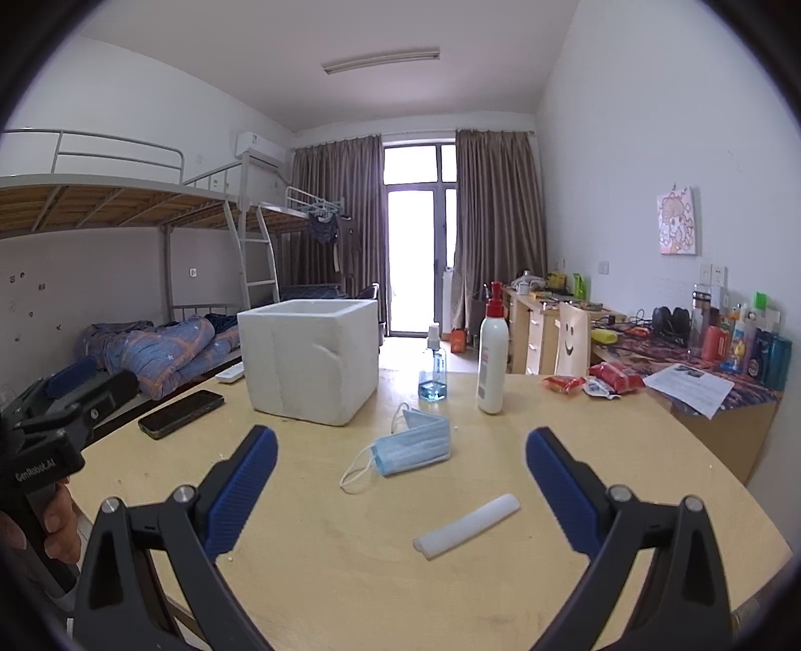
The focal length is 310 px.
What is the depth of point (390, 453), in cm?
32.1
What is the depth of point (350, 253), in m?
3.704
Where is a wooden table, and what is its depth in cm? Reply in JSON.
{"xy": [350, 561], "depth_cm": 20.0}
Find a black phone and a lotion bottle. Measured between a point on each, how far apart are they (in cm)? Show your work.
Black phone: at (181, 413), depth ~ 39.8 cm
Lotion bottle: at (492, 355), depth ~ 43.1 cm
Gap in the image plane ~ 50.1 cm
Depth gap = 43.1 - 39.8 = 3.3 cm
Distance = sqrt(gap in the image plane**2 + depth gap**2) = sqrt(50.1**2 + 3.3**2) = 50.2 cm
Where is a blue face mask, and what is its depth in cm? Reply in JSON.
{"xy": [410, 445], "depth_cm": 33.3}
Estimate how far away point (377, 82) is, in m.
2.507
